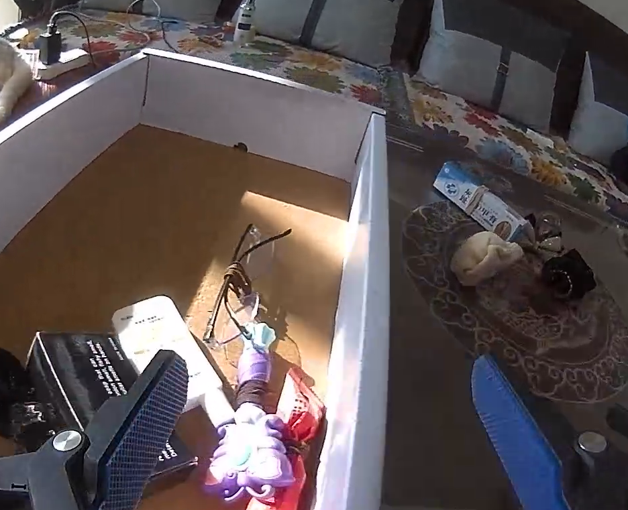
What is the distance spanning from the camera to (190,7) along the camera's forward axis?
3.955 ft

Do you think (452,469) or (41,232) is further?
(41,232)

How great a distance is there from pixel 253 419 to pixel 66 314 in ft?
0.545

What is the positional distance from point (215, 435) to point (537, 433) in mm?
211

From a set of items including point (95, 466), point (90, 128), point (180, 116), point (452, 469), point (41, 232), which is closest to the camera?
point (95, 466)

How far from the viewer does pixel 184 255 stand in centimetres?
34.7

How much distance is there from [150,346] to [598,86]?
1775 millimetres

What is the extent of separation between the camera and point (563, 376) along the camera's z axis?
0.359 meters

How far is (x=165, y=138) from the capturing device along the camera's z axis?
0.478m

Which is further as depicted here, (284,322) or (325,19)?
(325,19)

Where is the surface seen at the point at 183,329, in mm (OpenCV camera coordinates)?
(-91, 52, 274)

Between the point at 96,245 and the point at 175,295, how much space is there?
3.56 inches

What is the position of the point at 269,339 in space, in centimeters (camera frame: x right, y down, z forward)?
(-3.3, 6.2, 29.7)

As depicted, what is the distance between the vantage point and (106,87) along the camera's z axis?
0.376 meters

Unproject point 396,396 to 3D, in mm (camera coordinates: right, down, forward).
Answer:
(63, 110, 302)

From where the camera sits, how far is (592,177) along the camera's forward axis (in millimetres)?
1166

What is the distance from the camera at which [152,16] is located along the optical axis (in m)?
1.189

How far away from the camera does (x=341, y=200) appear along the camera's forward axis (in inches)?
18.75

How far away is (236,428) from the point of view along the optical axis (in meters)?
0.218

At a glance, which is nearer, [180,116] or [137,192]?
[137,192]

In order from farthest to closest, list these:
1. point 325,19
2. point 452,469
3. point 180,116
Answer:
point 325,19 > point 180,116 > point 452,469

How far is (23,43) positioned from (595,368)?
1.430 m

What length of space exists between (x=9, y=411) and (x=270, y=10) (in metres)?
1.371
